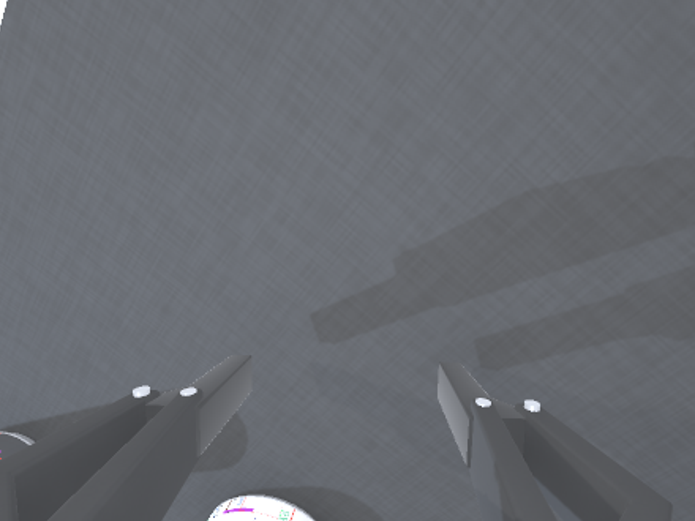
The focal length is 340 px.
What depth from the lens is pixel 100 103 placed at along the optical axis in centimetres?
15.7

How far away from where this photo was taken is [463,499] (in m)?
0.178

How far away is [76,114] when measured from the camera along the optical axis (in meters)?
0.160

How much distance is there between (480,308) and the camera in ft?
0.480

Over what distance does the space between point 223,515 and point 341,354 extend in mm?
129

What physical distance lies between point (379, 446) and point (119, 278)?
16.4 cm

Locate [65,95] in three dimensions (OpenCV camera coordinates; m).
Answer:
(-0.124, -0.072, 0.159)

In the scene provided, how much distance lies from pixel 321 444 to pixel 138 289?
0.424 ft

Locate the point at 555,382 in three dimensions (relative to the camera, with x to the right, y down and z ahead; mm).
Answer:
(96, 57, 149)

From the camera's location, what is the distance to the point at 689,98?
0.111 meters

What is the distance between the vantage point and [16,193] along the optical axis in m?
0.180

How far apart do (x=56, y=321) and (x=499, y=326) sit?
9.43 inches

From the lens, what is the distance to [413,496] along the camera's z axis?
0.184 meters

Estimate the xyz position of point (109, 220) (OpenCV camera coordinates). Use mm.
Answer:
(-116, -19, 173)

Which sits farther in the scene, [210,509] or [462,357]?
[210,509]

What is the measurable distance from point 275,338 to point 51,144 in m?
0.139

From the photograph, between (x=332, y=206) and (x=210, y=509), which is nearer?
(x=332, y=206)

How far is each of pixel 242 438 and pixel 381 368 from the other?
0.098 m

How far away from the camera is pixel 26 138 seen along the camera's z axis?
0.556ft

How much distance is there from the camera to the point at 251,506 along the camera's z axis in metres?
0.197
